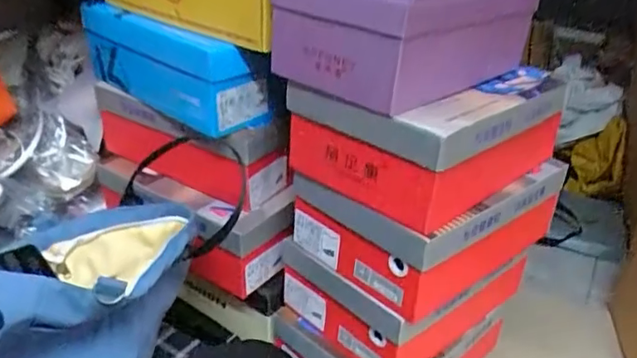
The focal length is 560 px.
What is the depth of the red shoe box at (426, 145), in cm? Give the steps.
Opposite edges: (288, 158), (553, 152)
True size: about 32.2 cm
Size in the image = sqrt((553 - 288)^2 + (158 - 152)^2) = 265 px
Distance from the camera = focal length * true size / size in the image = 560 * 32.2 / 265 = 68.0 cm
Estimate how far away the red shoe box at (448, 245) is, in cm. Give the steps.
Opposite edges: (294, 238), (551, 221)
True size: about 33.3 cm
Size in the image = sqrt((551 - 294)^2 + (238 - 221)^2) = 258 px
Distance from the camera = focal length * true size / size in the image = 560 * 33.3 / 258 = 72.3 cm
